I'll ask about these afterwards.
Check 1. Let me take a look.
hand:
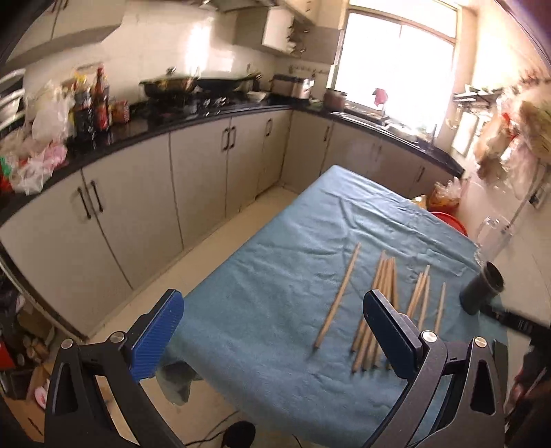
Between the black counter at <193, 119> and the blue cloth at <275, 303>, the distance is 83.4 centimetres.
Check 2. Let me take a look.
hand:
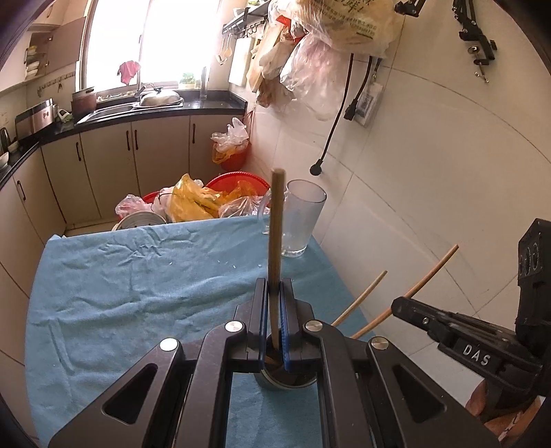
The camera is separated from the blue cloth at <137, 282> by 32.5 centimetres.
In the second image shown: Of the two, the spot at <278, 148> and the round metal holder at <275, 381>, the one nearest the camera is the round metal holder at <275, 381>.
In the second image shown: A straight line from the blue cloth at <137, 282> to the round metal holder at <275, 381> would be 29.5 centimetres long.
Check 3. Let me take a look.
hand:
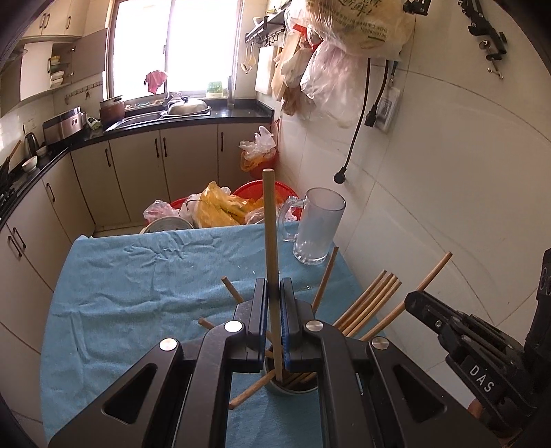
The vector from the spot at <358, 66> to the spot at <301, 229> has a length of 45.5 centimetres.
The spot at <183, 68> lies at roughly 121.5 centimetres from the camera.
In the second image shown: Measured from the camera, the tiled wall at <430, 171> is 31.5 centimetres away.
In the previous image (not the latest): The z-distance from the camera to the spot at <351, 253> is 55.8 centimetres.
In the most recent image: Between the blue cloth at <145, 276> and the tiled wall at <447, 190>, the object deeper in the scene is the blue cloth.
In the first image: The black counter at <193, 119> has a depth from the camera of 77.2 centimetres.
